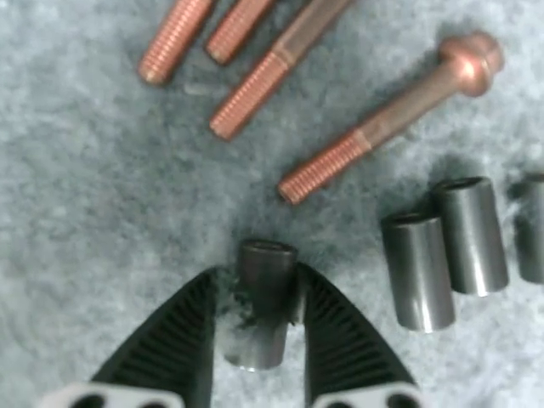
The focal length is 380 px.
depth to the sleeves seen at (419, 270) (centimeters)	11
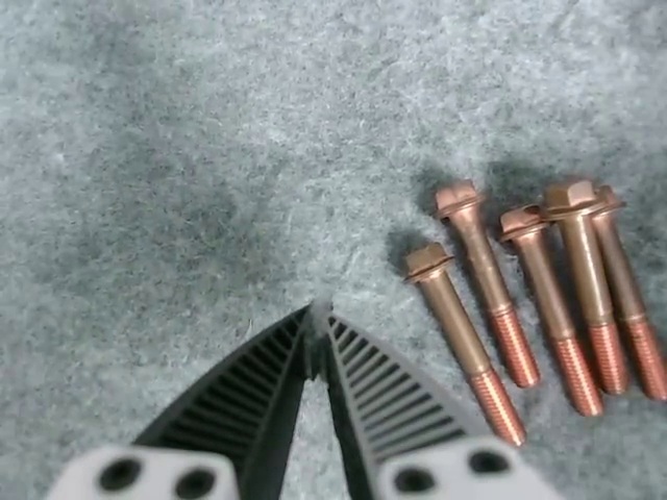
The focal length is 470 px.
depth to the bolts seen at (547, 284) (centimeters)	16
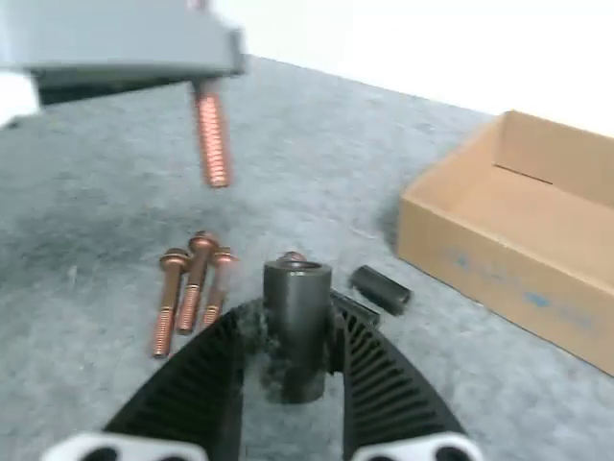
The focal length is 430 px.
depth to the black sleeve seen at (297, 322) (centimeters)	11
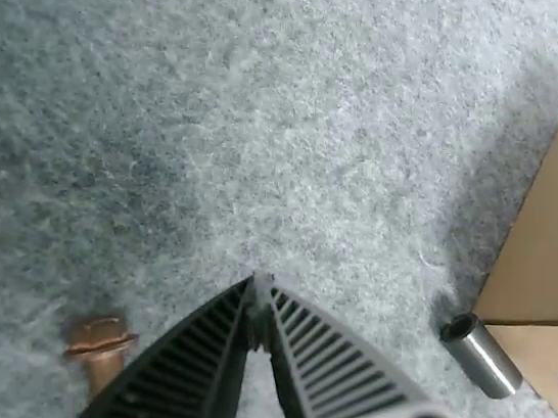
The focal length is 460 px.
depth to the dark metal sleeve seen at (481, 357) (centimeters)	19
